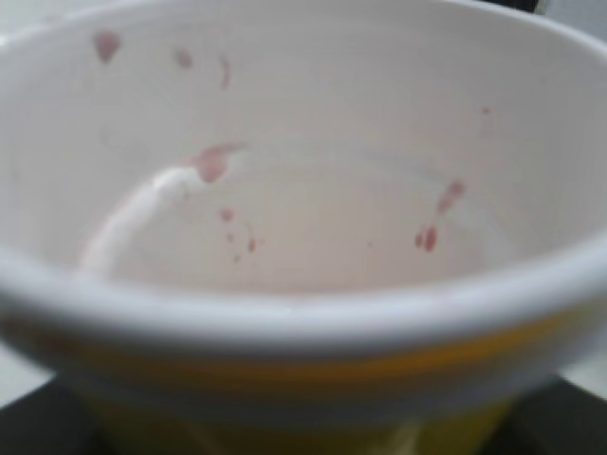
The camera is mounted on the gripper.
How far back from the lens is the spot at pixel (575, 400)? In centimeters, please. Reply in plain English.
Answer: The camera is separated from the spot at pixel (575, 400) by 7 centimeters.
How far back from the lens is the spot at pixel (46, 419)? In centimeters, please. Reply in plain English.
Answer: The camera is separated from the spot at pixel (46, 419) by 6 centimeters.
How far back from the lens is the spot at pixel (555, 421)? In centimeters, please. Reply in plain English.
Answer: The camera is separated from the spot at pixel (555, 421) by 6 centimeters.
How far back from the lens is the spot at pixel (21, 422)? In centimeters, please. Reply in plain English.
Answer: The camera is separated from the spot at pixel (21, 422) by 6 centimeters.
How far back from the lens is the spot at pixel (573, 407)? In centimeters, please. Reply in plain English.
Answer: The camera is separated from the spot at pixel (573, 407) by 7 centimeters.
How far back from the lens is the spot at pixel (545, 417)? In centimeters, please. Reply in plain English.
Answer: The camera is separated from the spot at pixel (545, 417) by 6 centimeters.
